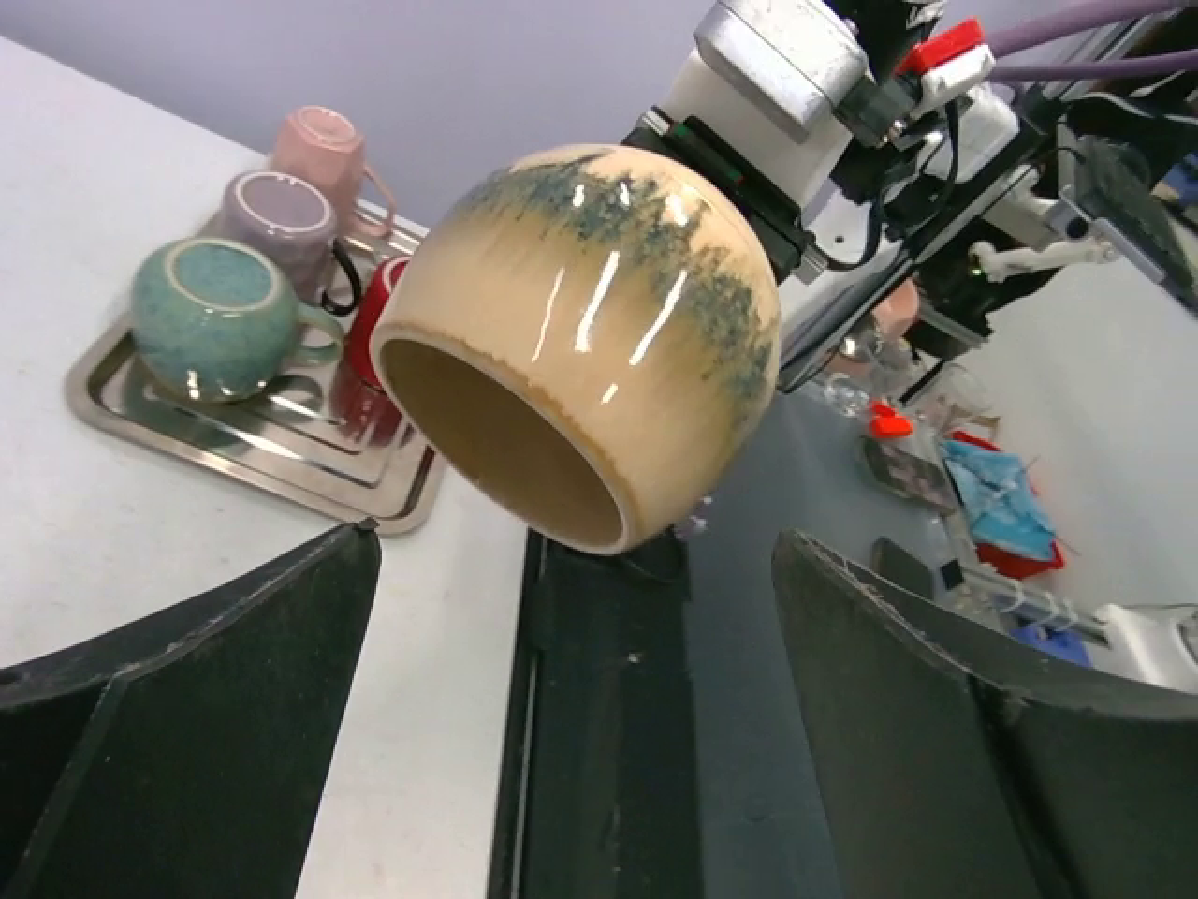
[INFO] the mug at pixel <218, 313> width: 10.8 cm.
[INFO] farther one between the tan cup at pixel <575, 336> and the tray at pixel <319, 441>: The tray.
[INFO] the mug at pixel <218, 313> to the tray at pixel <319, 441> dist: 11.9 cm.
